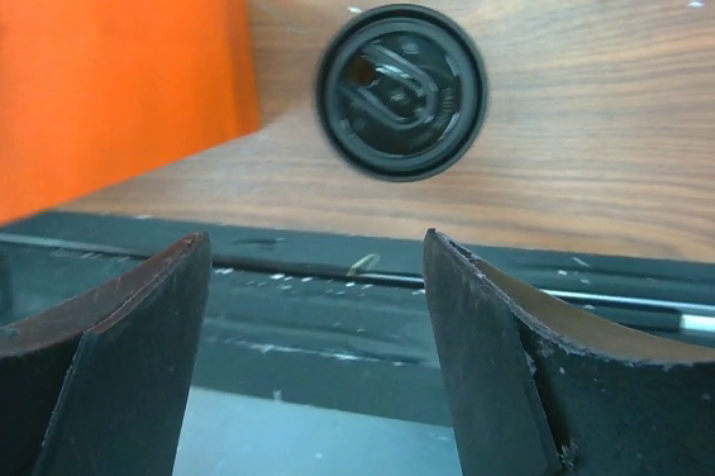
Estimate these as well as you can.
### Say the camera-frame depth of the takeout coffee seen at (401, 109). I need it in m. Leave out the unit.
0.245

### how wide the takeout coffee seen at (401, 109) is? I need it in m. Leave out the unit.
0.085

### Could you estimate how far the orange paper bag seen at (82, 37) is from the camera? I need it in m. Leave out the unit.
0.168

